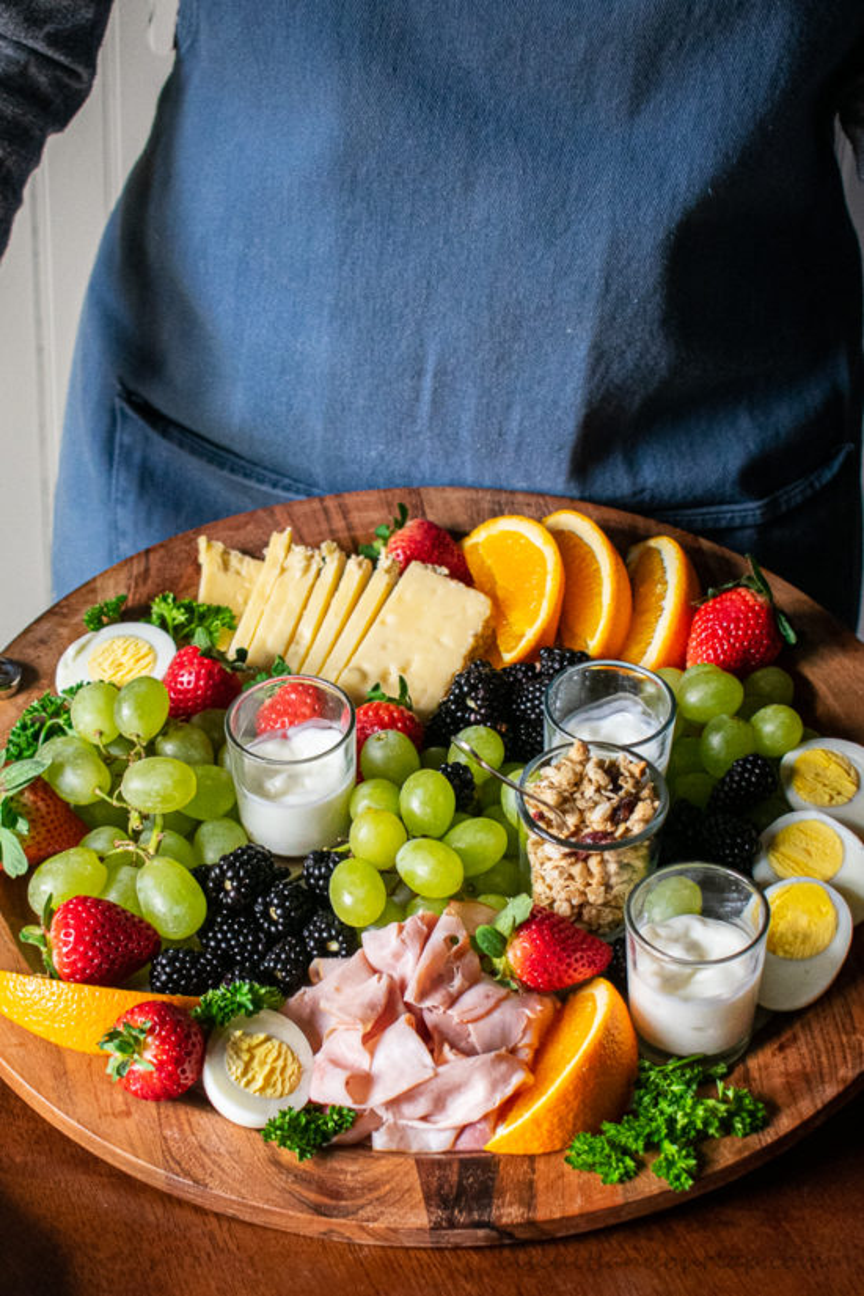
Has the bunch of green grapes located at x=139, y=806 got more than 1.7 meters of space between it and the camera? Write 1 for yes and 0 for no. 0
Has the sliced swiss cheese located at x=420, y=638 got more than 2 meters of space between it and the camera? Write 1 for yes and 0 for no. 0
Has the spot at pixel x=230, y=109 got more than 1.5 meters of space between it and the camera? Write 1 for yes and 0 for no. 0
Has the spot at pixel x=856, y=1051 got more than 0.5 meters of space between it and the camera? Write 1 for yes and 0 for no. 1
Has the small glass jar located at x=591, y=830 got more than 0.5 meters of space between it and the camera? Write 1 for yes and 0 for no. 1
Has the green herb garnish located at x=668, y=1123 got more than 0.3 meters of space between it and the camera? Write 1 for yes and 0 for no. 1
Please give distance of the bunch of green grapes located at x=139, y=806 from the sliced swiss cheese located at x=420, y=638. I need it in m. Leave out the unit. 0.173
